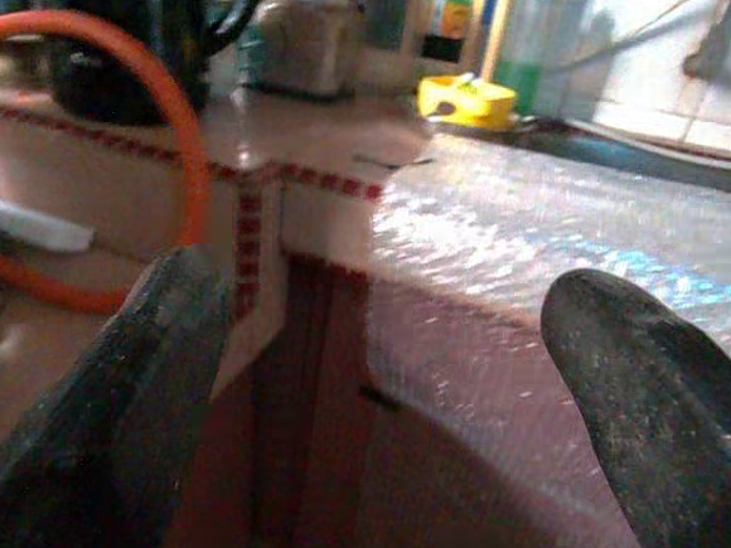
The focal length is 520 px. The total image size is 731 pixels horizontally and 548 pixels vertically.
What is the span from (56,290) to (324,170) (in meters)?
0.228

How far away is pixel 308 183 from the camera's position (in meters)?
0.419

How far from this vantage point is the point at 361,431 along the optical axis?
1.865 feet

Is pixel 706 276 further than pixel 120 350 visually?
Yes

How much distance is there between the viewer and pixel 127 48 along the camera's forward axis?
368 millimetres

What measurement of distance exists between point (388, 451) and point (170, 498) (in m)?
0.521

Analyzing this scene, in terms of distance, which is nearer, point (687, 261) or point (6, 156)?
point (687, 261)

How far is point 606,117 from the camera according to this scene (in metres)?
0.821

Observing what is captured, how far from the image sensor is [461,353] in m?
0.426

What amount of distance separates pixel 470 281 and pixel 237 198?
0.190m

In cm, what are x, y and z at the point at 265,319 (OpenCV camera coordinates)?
(-9.4, 4.3, 48.0)

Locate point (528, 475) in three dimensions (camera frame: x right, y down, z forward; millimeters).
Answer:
(151, 186, 477)

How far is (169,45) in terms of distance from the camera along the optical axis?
456 mm

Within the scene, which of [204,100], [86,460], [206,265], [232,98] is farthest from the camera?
[232,98]

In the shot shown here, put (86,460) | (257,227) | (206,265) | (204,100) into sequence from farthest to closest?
(204,100)
(257,227)
(206,265)
(86,460)

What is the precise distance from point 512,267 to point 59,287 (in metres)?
0.335

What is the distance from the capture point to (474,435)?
47.7cm

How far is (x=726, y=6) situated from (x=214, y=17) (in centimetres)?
68.3

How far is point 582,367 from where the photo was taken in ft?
0.293

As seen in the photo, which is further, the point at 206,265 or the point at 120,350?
the point at 206,265

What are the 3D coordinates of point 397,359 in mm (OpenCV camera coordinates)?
(28, 77, 460)

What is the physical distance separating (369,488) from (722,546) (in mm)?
590

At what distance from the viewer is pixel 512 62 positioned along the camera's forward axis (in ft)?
2.204
